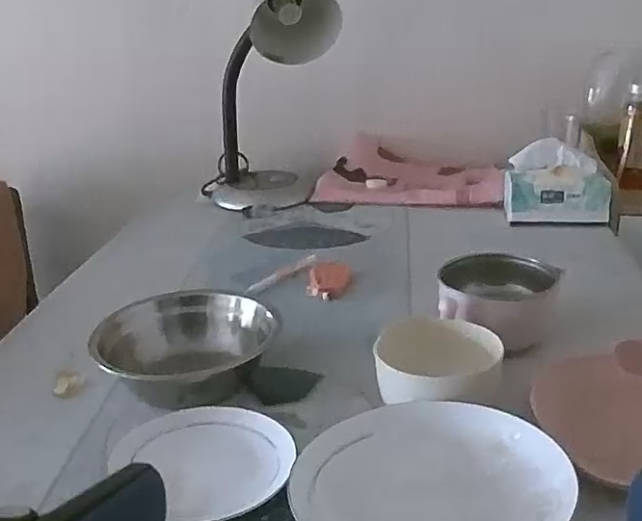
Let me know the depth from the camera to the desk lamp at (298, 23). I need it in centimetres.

108.2 cm.

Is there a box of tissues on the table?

Yes, there is a tissue box on the table.

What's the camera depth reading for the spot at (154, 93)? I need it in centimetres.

144.9 cm.

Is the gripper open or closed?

It looks open, with dark parts visible at opposite edges of the view.

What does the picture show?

A table against a pale wall holds plates, bowls, a metal pot-like container, a desk lamp, a tissue box and a pink cloth.

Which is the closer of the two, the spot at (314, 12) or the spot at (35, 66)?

The spot at (314, 12).

